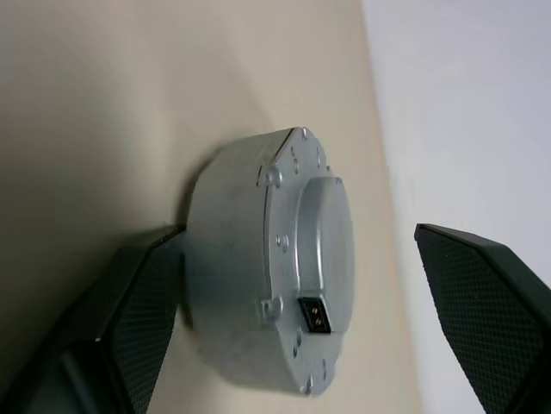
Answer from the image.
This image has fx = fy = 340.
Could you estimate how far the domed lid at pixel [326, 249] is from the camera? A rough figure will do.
~10 centimeters
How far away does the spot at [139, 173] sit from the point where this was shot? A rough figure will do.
~10 centimeters
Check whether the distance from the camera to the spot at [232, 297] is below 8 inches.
Yes
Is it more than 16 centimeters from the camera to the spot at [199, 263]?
No
